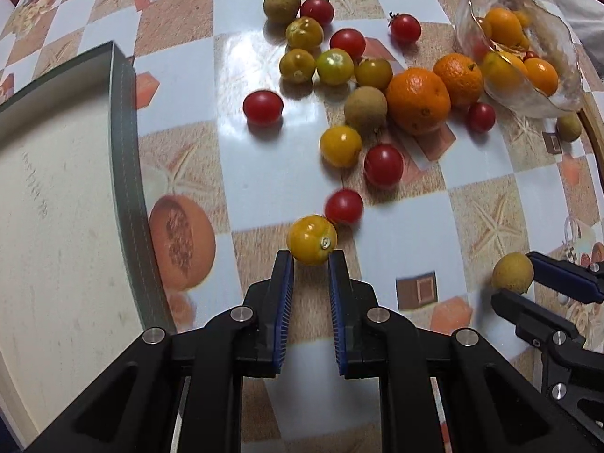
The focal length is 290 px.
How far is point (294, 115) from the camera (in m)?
0.167
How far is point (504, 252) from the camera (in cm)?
16.0
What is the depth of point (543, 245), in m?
0.163
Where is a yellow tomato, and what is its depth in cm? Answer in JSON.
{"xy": [312, 240], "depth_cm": 11.9}
